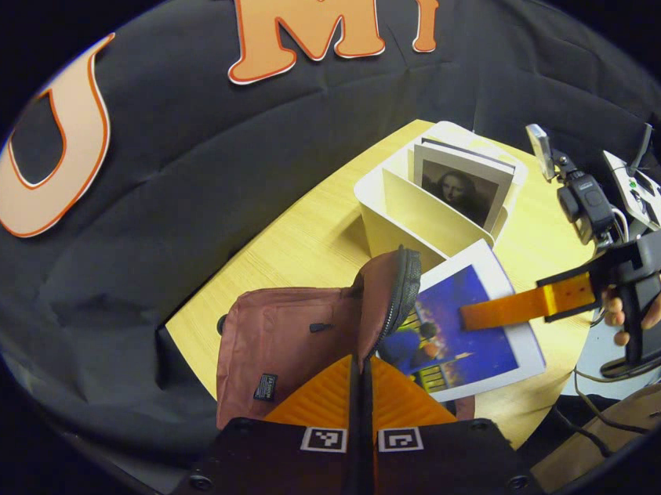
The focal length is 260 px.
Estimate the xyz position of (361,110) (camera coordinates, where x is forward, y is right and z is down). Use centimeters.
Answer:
(55.4, 6.9, -40.4)

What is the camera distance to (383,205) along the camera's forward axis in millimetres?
473

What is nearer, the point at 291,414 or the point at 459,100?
the point at 291,414

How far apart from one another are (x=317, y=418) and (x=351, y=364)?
0.172 feet

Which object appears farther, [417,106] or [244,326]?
[417,106]

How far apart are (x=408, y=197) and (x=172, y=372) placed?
65.4cm

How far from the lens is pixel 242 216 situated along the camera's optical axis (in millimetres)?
507

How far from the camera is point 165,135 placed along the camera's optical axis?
27.1 centimetres

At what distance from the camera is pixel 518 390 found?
270 millimetres

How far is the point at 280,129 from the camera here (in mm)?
427

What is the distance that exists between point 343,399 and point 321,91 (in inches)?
21.63

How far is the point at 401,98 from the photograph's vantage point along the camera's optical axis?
0.659m

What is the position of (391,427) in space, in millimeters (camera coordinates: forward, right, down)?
(68, 21, 75)

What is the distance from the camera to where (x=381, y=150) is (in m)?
0.742

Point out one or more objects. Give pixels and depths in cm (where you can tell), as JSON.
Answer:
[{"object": "blue-covered book", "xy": [481, 354]}, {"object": "table", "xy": [306, 240], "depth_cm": 57.2}]

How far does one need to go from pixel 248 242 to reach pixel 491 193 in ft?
1.705

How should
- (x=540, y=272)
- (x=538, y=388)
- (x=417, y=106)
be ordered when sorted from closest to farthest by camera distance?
(x=538, y=388) → (x=540, y=272) → (x=417, y=106)

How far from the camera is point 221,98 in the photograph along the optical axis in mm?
293
